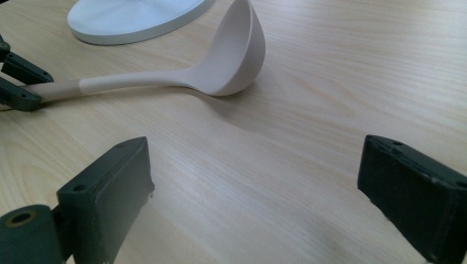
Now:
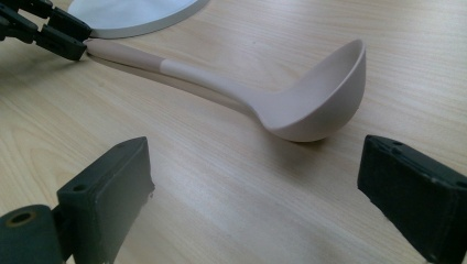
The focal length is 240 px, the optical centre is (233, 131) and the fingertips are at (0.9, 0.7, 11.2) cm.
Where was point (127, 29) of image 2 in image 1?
[126, 35]
